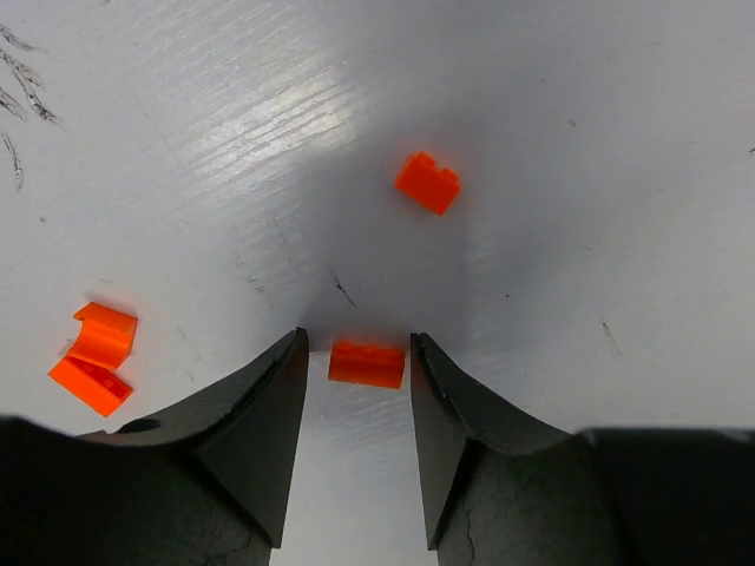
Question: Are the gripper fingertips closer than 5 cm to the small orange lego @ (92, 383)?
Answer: No

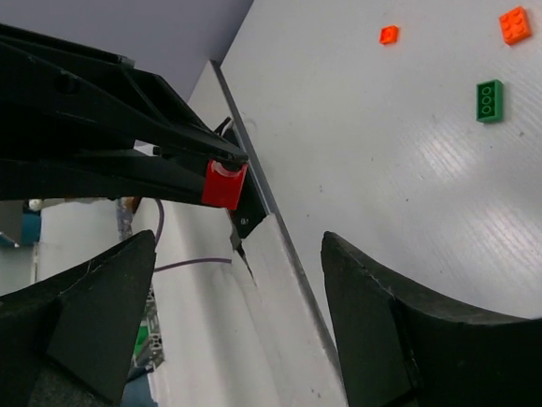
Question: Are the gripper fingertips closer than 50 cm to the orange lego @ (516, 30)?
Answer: Yes

